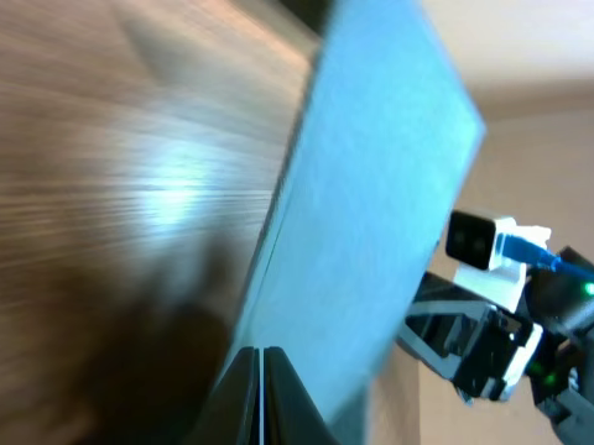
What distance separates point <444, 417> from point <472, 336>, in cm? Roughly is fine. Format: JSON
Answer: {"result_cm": 68}
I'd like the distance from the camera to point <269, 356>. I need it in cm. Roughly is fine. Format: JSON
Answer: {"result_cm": 9}
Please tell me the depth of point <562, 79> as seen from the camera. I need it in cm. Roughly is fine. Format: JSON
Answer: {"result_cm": 70}
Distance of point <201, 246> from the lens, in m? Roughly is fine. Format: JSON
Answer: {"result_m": 0.26}
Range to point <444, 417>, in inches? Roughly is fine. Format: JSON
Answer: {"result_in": 34}
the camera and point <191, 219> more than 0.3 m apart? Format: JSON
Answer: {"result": false}
